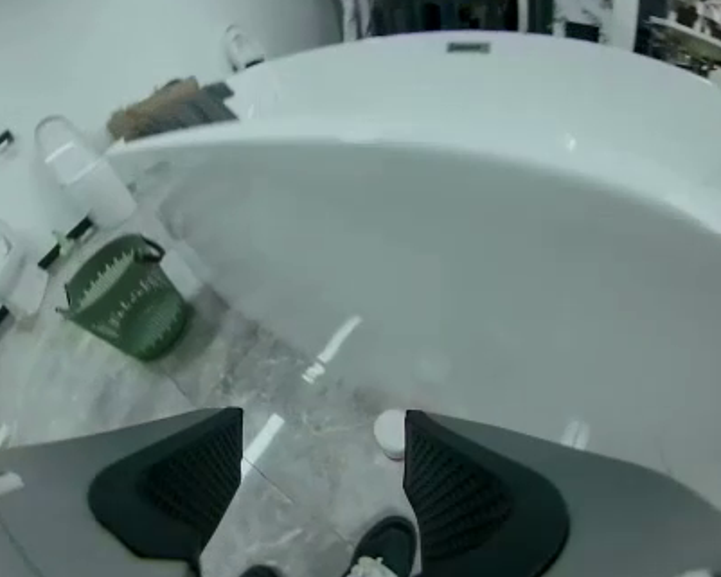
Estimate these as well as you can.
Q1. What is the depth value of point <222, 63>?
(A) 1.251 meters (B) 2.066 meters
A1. (B)

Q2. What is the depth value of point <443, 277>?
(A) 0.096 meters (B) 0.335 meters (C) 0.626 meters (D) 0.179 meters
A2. (D)

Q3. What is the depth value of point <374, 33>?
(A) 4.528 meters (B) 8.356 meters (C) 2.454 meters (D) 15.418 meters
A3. (C)

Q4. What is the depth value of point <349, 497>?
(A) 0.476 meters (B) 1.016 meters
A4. (A)

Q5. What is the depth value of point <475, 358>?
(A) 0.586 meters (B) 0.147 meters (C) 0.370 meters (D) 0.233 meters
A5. (D)

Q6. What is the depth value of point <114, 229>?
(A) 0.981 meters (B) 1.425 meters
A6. (B)

